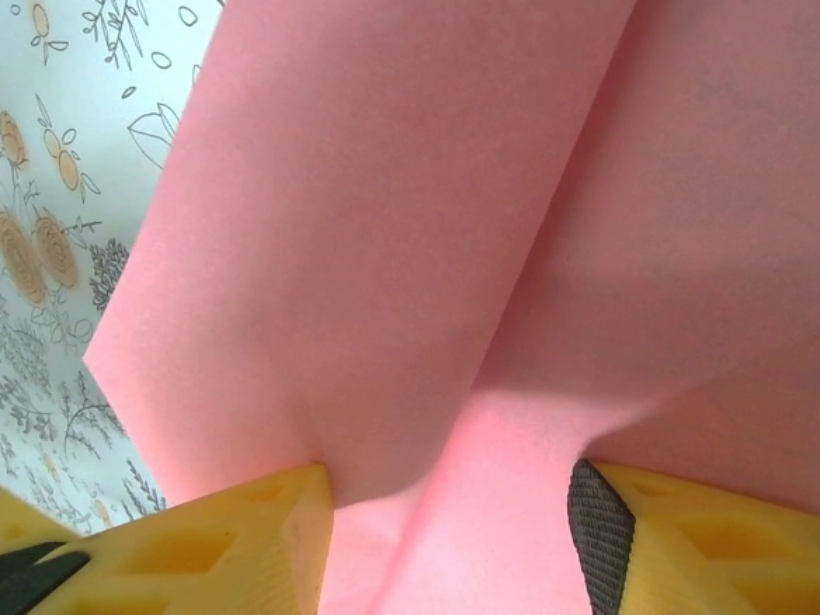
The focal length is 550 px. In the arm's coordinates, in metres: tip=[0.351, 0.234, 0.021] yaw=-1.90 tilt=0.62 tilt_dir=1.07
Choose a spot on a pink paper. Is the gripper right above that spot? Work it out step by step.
Pink paper: pixel (699, 326)
Going straight down, the gripper lands at: (494, 451)
Offset right in the image ≈ 0.032 m
Offset up in the image ≈ 0.034 m
Image right, in the arm's axes = (cos(yaw), sin(yaw)) = (cos(-1.90), sin(-1.90)) = (-0.323, -0.946)
Image up, in the arm's axes = (-sin(yaw), cos(yaw)) = (0.946, -0.323)
Move = offset right * image right + offset up * image up = 0.032 * (-0.323, -0.946) + 0.034 * (0.946, -0.323) = (0.022, -0.041) m
Target = tip + move = (0.351, 0.234) + (0.022, -0.041) = (0.373, 0.193) m
Length of the move = sqrt(0.022^2 + (-0.041)^2) = 0.047 m
Lined up (within 0.02 m)? 0.047 >= 0.02, so no
